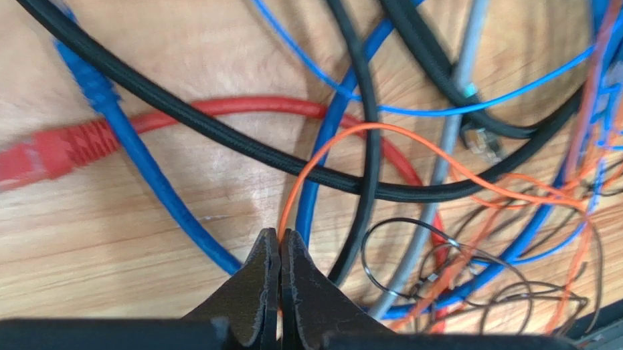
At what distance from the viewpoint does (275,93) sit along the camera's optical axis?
161 mm

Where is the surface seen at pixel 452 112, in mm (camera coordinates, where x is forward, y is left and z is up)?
(183, -57, 26)

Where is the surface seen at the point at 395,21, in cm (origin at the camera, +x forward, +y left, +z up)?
(16.7, -3.1, 5.8)

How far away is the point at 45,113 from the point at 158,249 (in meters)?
0.058

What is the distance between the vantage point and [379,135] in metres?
0.156

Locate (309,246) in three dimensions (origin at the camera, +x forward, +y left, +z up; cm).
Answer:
(17.9, 0.1, -3.0)

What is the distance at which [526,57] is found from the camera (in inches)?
8.30

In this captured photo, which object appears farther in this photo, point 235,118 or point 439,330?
point 439,330

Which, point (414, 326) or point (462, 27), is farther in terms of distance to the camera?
point (414, 326)

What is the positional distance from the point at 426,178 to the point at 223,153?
9.3 centimetres

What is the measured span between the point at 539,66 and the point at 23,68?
0.216 m

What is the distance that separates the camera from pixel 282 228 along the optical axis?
0.553 feet

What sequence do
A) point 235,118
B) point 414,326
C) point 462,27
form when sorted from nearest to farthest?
point 235,118, point 462,27, point 414,326

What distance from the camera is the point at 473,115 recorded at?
187mm

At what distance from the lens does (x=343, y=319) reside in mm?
77

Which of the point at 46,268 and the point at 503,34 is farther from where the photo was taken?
the point at 503,34

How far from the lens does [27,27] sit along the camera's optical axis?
0.123 metres

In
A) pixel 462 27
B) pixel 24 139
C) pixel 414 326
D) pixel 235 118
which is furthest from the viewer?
pixel 414 326

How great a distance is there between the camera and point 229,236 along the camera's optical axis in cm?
16.3

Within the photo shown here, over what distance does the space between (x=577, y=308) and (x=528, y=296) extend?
0.049 meters

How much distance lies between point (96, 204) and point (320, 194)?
84 mm

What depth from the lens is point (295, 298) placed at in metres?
0.086

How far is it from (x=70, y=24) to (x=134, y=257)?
78 millimetres
